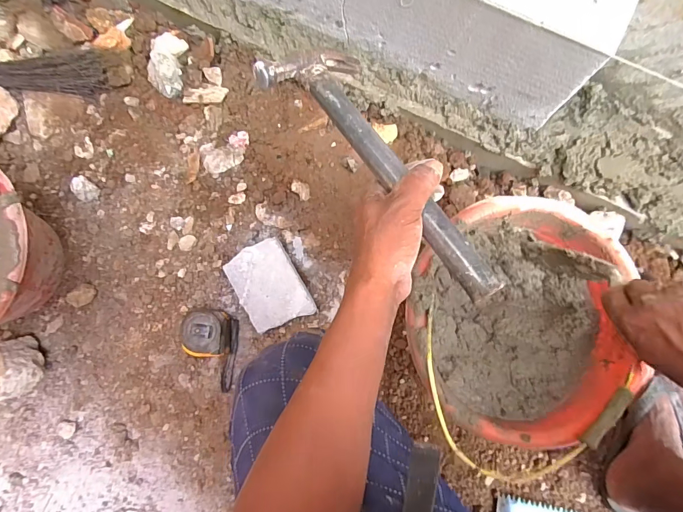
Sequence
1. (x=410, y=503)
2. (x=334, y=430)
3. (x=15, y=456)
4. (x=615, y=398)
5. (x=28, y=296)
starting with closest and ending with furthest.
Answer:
(x=334, y=430) < (x=410, y=503) < (x=615, y=398) < (x=28, y=296) < (x=15, y=456)

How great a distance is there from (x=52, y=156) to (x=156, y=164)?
195mm

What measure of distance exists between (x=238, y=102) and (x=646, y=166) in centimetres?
74.4

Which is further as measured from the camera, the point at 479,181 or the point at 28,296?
the point at 479,181

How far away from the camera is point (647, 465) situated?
1.856 feet

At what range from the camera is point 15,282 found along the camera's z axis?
1.561 ft

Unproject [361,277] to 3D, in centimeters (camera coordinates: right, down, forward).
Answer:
(1.5, 1.7, 30.2)

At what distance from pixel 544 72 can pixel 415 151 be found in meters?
0.232

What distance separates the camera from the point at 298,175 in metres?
0.711

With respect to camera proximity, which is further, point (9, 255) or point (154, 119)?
point (154, 119)

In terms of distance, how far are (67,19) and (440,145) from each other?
771 mm

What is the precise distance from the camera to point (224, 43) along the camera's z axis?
75.7cm

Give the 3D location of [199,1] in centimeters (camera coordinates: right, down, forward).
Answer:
(-27.7, -49.5, 73.8)

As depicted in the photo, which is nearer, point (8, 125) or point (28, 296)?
point (28, 296)

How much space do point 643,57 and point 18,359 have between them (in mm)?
1069

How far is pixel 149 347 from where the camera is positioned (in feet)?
2.127

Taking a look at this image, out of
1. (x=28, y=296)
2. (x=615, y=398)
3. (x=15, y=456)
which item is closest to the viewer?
(x=615, y=398)

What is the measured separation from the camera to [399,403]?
25.00 inches

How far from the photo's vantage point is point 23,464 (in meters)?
0.626

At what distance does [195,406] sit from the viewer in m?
0.626

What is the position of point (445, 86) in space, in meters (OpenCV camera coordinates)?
(0.180, -0.295, 0.675)

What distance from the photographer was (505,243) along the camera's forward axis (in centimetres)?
49.2

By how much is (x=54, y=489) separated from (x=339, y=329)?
0.658 metres
